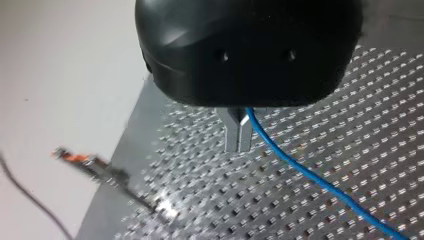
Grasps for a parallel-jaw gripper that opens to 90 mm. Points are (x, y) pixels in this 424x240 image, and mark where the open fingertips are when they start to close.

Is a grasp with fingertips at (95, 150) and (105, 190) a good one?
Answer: Yes

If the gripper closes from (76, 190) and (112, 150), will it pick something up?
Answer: Yes

